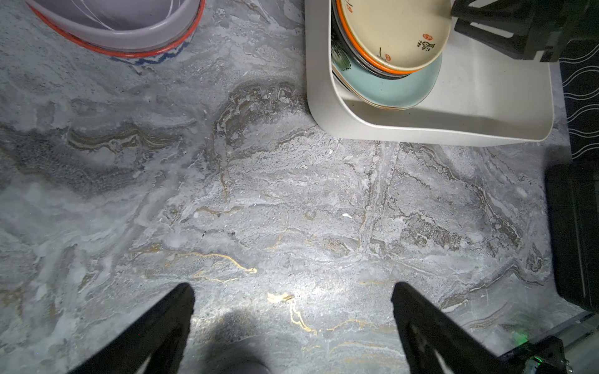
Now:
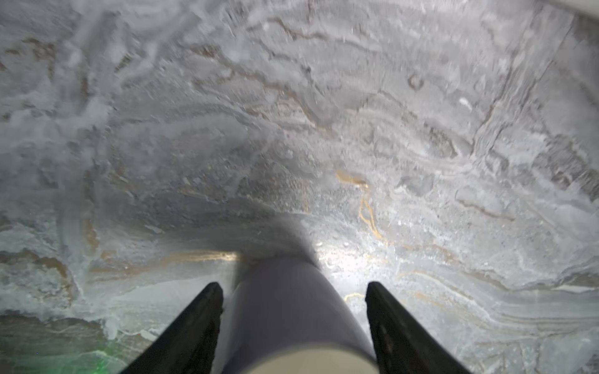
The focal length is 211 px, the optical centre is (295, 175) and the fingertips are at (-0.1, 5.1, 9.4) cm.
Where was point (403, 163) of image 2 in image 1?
[315, 271]
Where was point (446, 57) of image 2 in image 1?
[327, 190]
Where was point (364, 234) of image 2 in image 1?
[298, 333]
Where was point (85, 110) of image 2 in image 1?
[54, 329]
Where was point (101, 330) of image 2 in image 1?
out of view
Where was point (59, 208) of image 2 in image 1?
out of view
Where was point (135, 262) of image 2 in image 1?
out of view
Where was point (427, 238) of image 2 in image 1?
[343, 316]
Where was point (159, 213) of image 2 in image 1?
out of view
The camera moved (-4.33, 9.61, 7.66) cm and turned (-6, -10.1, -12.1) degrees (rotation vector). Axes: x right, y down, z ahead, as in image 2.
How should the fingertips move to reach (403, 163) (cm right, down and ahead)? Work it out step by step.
In image 1: (315, 271)
Lens distortion: small, but non-square pixels can throw off triangulation
Estimated depth ≈ 17.5 cm
Right of the camera = (x − centre x) × depth / focal length = (403 − 295) × 17.5 / 211 = 9.0 cm
Down from the camera = (y − centre y) × depth / focal length = (163 − 175) × 17.5 / 211 = -1.0 cm
Offset = (right, down, depth) − fingertips = (9.0, -1.0, 17.5) − (-0.1, 5.1, 9.4) = (9.1, -6.1, 8.1) cm
Between the fingers? no
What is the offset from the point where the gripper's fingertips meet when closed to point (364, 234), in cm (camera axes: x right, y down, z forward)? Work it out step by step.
In image 1: (298, 333)
Lens distortion: small, but non-square pixels can throw off triangulation
Estimated depth ≈ 17.4 cm
Right of the camera ≈ 5.8 cm
Down from the camera ≈ 4.6 cm
Offset = (right, down, depth) − fingertips = (5.8, 4.6, 17.4) − (-0.1, 5.1, 9.4) = (5.9, -0.5, 8.0) cm
Between the fingers? no
